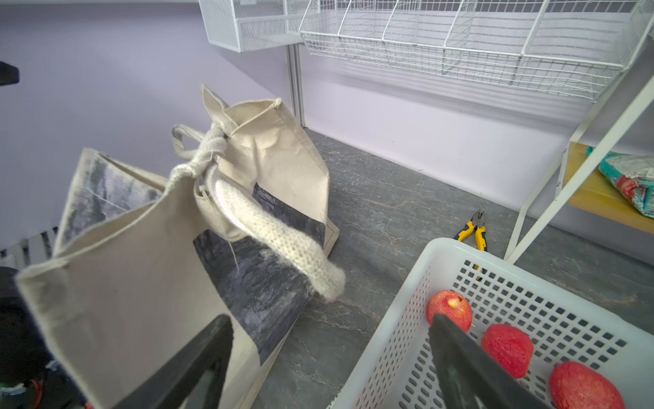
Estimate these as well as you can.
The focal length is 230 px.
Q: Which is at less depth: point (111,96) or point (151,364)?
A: Weighing point (111,96) against point (151,364) for camera distance, the nearer is point (151,364).
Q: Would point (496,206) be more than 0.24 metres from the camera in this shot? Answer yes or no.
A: Yes
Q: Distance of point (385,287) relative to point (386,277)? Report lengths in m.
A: As the crow flies, point (386,277) to point (385,287) is 0.018 metres.
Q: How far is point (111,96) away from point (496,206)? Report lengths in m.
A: The real-world distance between point (111,96) and point (496,206) is approximately 0.893 metres.
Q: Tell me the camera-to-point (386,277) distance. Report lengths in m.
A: The z-distance from the camera to point (386,277) is 0.409 metres.
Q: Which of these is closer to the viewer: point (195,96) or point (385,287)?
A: Between point (195,96) and point (385,287), the one more in the foreground is point (385,287).
